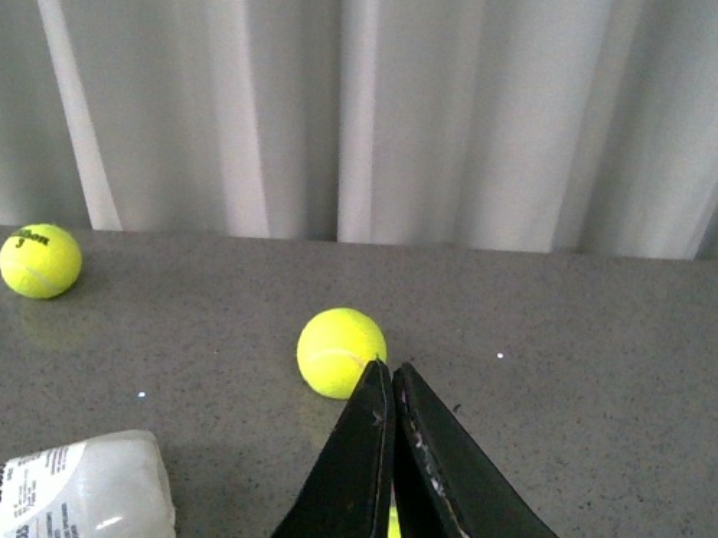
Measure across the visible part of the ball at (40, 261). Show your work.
True size: about 6.7 cm
Edge pixels: (40, 224), (40, 297)
Size in the image = 297 - 224 = 73 px
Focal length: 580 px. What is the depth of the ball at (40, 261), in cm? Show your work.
Depth = focal length * true size / size in the image = 580 * 6.7 / 73 = 53.2 cm
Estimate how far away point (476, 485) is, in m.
0.07
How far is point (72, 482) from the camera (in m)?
0.30
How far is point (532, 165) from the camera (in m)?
0.56
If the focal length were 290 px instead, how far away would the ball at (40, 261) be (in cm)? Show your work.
Depth = focal length * true size / size in the image = 290 * 6.7 / 73 = 26.6 cm
